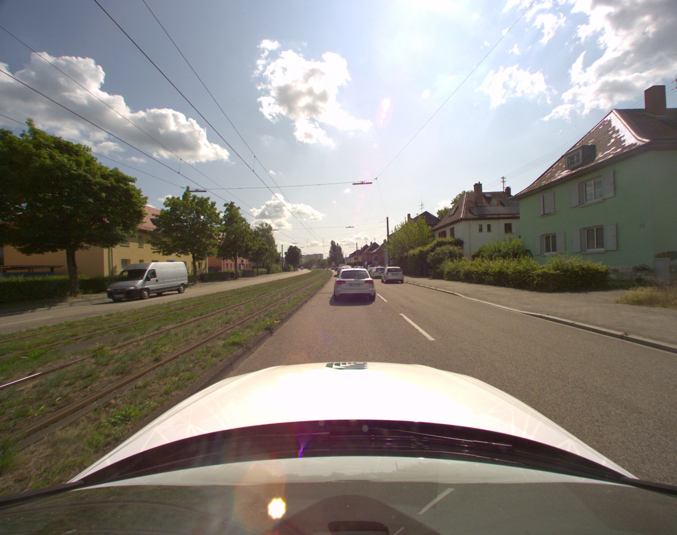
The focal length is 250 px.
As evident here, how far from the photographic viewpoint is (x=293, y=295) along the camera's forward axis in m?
12.2

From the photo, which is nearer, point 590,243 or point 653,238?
point 653,238

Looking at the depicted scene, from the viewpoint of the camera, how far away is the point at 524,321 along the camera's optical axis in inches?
266

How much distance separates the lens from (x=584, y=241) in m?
16.1

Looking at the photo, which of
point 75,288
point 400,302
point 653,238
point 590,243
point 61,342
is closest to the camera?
point 61,342

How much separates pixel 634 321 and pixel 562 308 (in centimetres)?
215

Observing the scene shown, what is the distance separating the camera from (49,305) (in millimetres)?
14281

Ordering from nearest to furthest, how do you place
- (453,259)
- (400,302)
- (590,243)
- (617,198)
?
(400,302) → (617,198) → (590,243) → (453,259)

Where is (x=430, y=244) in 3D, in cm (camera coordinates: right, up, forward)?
(1117, 270, 3230)

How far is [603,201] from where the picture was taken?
14.8 meters

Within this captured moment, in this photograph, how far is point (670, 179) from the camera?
1262 cm

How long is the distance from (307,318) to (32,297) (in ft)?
68.4

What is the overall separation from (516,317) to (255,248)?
4469 cm

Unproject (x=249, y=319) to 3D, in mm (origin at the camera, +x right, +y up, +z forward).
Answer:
(-2465, -1379, 6647)

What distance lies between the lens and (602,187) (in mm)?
14764

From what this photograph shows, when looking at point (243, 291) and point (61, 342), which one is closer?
point (61, 342)

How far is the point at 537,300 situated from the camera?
32.7ft

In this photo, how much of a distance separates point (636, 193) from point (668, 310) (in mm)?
10183

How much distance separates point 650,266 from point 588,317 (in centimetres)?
1064

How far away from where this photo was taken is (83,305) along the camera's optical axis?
14.9m

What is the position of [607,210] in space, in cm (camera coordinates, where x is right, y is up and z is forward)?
(1528, 315, 1467)

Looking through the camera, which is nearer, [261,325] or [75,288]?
[261,325]

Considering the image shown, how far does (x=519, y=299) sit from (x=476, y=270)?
8205mm
